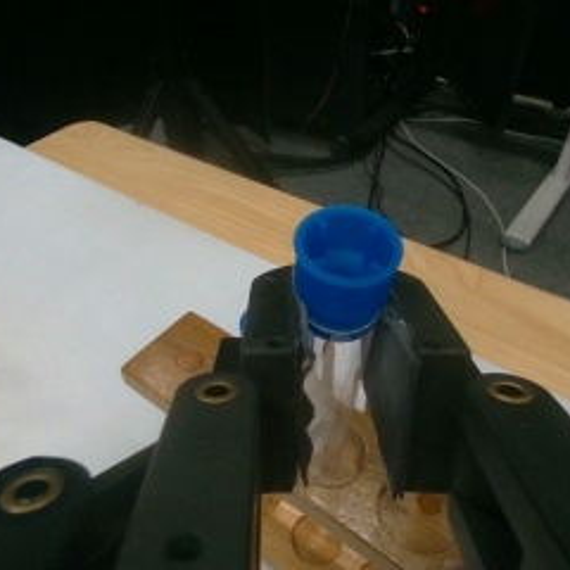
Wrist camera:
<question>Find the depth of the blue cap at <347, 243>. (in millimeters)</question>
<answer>73 mm</answer>
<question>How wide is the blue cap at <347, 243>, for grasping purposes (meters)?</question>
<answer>0.013 m</answer>
